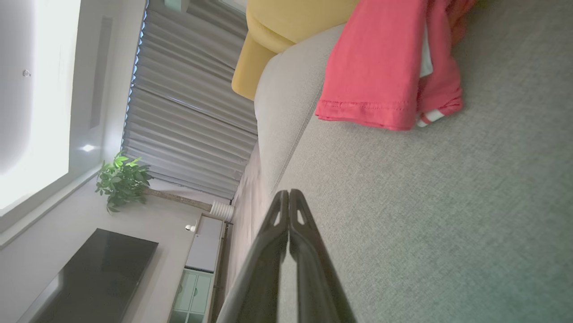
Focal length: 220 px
- 8 meters — is the spot at pixel (207, 81) closer than that to the camera? (Y/N)
- Y
- Camera distance of the spot at pixel (230, 114)? Roughly is fine.
- 3.6 meters
- From this vantage point, how far off is the spot at pixel (357, 268)? Roughly is fine.
- 0.2 meters
- For this photo, is the spot at pixel (265, 45) or the garment at (380, 67) closer to the camera?
- the garment at (380, 67)
- how far away is the spot at pixel (46, 89) from the camera in this shot
Roughly is fine.
- 2.2 meters
- In the actual world, the spot at pixel (207, 11) is how far from the garment at (380, 67)? Roughly is fine.
- 3.7 meters
- Which has more distance from the camera: the spot at pixel (464, 52) or the spot at pixel (207, 11)?
- the spot at pixel (207, 11)
